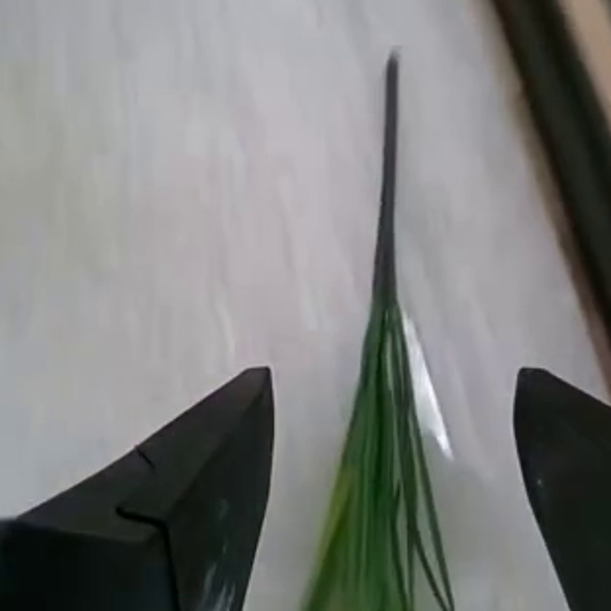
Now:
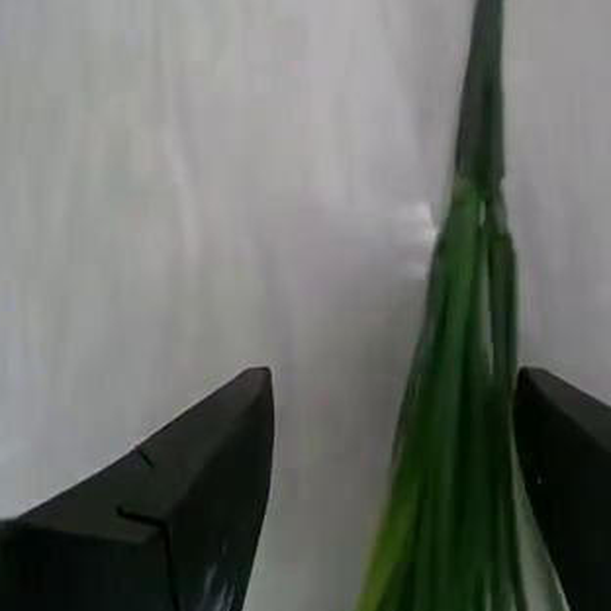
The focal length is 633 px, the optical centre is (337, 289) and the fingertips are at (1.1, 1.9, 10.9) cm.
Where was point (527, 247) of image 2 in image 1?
[417, 342]
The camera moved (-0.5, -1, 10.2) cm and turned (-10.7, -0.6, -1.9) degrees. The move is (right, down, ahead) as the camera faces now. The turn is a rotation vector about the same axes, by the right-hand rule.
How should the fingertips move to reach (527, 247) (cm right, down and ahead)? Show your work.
Same point in image 1: (417, 342)
Lens distortion: small
Without the rotation = (417, 342) rotated by (10.7, 0.6, 1.9) degrees = (424, 226)
Parallax in x = 424 - 527 = -103 px
Pixels from centre = 424 - 337 = 87 px
Depth = (focal length × move right - pixels from centre × move ahead) / parallax = (633 × (-0.5) - 87 × 10.2) / (-103) = (-316.5 - 887.4) / (-103) = -1203.9 / (-103) = 11.7 cm
Right of the camera = (x - centre x) × depth / focal length = (527 - 337) × 11.7 / 633 = 3.5 cm
Down from the camera = (y - centre y) × depth / focal length = (247 - 289) × 11.7 / 633 = -0.8 cm
Offset = (right, down, depth) - fingertips = (3.5, -0.8, 11.7) - (1.1, 1.9, 10.9) = (2.4, -2.7, 0.8) cm
Between the fingers? no
